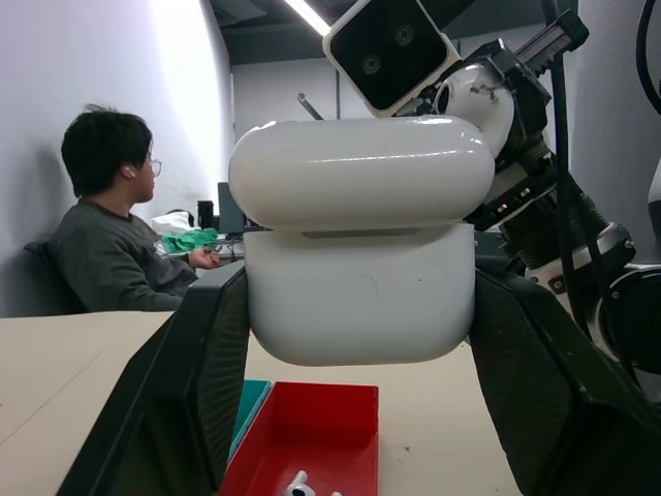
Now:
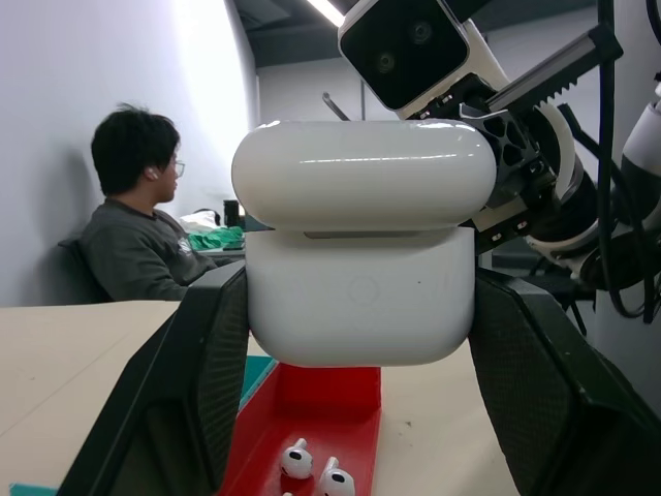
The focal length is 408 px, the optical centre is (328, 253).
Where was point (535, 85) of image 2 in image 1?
moved
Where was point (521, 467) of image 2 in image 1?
on the gripper
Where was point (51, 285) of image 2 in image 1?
[16, 292]
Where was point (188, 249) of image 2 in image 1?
[164, 252]
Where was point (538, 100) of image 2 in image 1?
moved
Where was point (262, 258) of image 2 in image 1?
moved
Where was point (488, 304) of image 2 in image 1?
on the gripper
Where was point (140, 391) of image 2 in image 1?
on the gripper
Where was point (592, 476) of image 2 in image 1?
on the gripper
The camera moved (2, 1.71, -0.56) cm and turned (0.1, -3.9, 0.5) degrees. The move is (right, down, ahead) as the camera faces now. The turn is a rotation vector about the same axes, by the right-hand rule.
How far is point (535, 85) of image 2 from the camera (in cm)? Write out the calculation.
Match in image 1: it moved, so can't triangulate
Depth ≈ 13.3 cm
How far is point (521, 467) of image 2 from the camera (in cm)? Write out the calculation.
Match in image 1: it moves with the camera, so can't triangulate
Depth ≈ 6.9 cm
